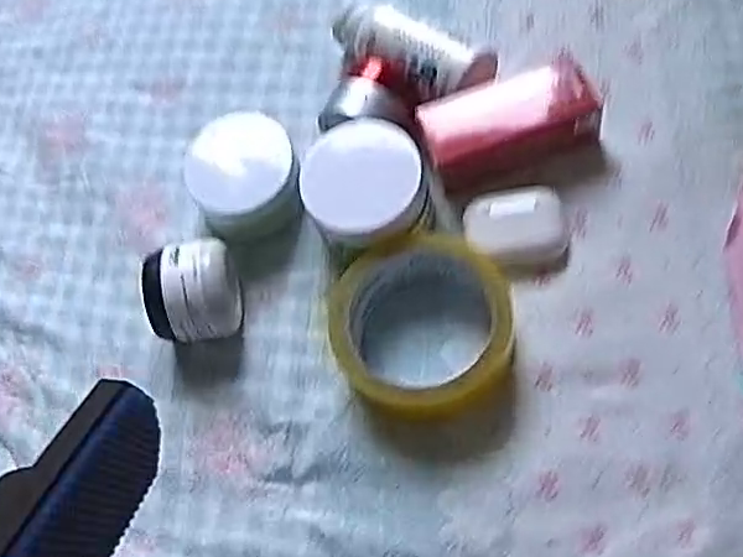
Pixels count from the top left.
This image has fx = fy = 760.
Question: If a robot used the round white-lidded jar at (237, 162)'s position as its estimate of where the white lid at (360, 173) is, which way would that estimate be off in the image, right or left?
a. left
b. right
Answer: a

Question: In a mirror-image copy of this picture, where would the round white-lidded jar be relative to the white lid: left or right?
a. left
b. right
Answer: b

